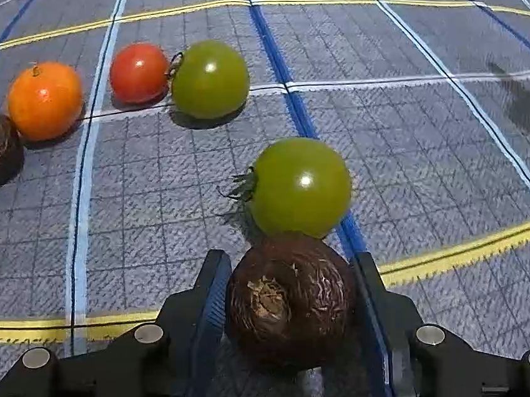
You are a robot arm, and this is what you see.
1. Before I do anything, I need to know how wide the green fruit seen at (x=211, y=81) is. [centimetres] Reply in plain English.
The green fruit seen at (x=211, y=81) is approximately 3.5 cm in width.
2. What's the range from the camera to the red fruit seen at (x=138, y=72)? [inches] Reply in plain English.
The depth of the red fruit seen at (x=138, y=72) is 6.7 in.
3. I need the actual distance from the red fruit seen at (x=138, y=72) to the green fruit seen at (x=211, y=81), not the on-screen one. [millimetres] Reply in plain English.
The real-world distance between the red fruit seen at (x=138, y=72) and the green fruit seen at (x=211, y=81) is approximately 41 mm.
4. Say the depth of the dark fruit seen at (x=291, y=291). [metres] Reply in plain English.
Along the camera's viewing axis, the dark fruit seen at (x=291, y=291) is 0.099 m out.
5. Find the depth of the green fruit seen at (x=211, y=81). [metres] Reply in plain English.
Measured from the camera, the green fruit seen at (x=211, y=81) is 0.161 m away.
